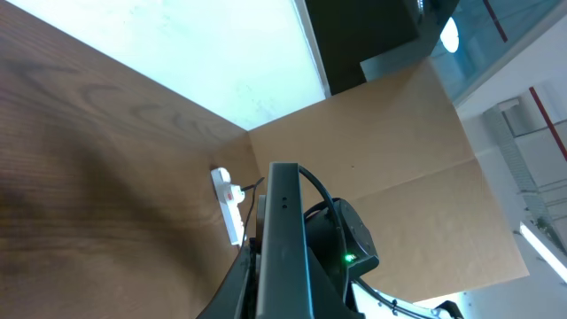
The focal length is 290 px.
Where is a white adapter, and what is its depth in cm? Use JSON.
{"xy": [229, 191], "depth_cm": 74.1}
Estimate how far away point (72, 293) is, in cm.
33.4
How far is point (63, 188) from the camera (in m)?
0.37
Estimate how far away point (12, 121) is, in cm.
33.8
